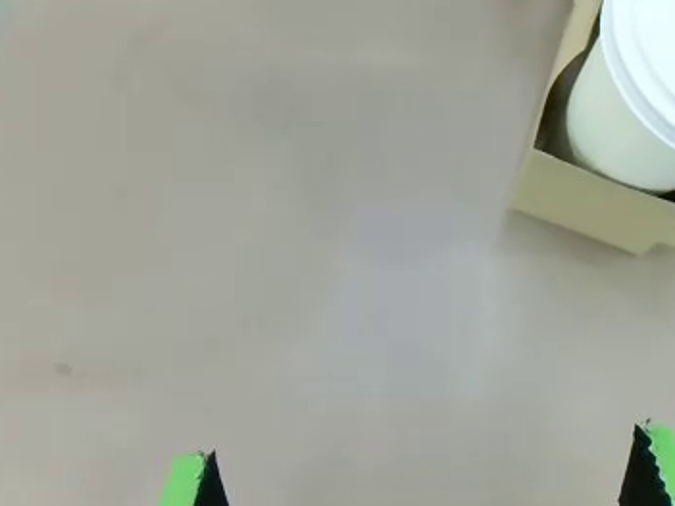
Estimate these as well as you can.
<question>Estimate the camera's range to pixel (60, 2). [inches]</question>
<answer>18.1 in</answer>
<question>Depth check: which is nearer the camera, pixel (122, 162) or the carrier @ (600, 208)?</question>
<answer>the carrier @ (600, 208)</answer>
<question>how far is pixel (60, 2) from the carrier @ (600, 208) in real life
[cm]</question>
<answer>39.1 cm</answer>
